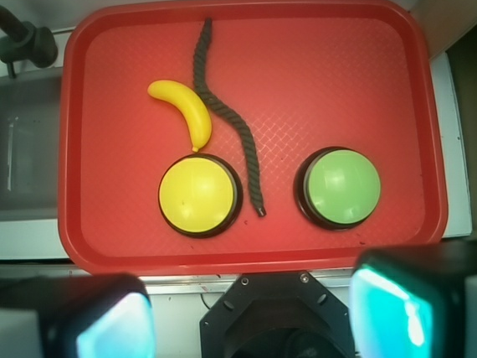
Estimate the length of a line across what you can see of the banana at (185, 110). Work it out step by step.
Real size ≈ 8.7 cm
Edges: (161, 79), (209, 140)
Size in the image = √((209 - 161)² + (140 - 79)²) = 78 px
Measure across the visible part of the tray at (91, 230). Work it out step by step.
Real size ≈ 42.7 cm
Edges: (60, 138), (437, 133)
Size in the image = √((437 - 60)² + (138 - 133)²) = 377 px
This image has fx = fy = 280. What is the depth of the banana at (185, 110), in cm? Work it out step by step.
Distance from the camera = focal length × real size / size in the image = 280 × 8.7 / 78 = 31.2 cm
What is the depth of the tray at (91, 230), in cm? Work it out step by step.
Distance from the camera = focal length × real size / size in the image = 280 × 42.7 / 377 = 31.7 cm
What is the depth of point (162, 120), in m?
0.311
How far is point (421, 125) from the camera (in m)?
0.313
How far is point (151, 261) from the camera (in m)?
0.293
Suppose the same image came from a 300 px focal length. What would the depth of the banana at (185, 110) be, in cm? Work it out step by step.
Distance from the camera = focal length × real size / size in the image = 300 × 8.7 / 78 = 33.5 cm
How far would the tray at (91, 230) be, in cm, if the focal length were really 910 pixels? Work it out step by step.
Distance from the camera = focal length × real size / size in the image = 910 × 42.7 / 377 = 103.1 cm
